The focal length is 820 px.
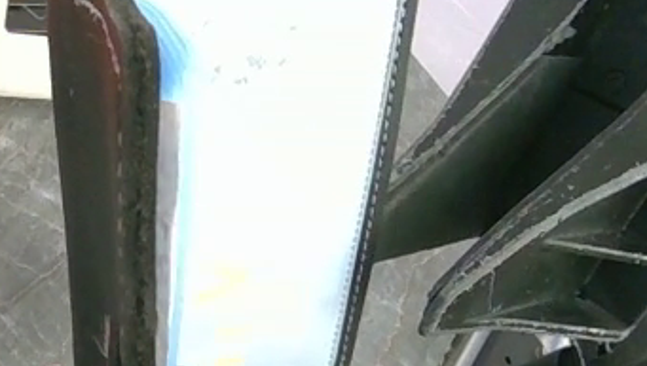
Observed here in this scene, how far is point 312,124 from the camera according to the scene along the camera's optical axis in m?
0.17

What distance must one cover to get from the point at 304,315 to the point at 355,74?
5.6 cm

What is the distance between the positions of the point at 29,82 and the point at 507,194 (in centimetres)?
23.4

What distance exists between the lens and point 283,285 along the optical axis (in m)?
0.18

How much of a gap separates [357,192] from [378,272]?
368mm

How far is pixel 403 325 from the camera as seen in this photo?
53.3 centimetres

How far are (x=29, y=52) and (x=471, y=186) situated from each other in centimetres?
23.2

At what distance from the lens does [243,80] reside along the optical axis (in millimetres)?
158

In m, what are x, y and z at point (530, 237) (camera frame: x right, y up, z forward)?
(0.046, -0.013, 0.199)

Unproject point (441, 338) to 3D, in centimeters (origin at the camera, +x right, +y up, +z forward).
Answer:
(7.5, -10.2, 55.3)

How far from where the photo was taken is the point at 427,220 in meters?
0.22

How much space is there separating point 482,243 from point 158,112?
4.50 inches

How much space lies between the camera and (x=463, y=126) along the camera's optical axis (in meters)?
0.22

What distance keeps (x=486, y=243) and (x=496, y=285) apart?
1.4cm

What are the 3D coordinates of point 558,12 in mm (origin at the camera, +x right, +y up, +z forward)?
(57, 42, 228)

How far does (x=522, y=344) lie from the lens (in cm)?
59.5

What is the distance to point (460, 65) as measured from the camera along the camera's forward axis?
771 millimetres

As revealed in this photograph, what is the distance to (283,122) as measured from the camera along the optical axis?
0.17m
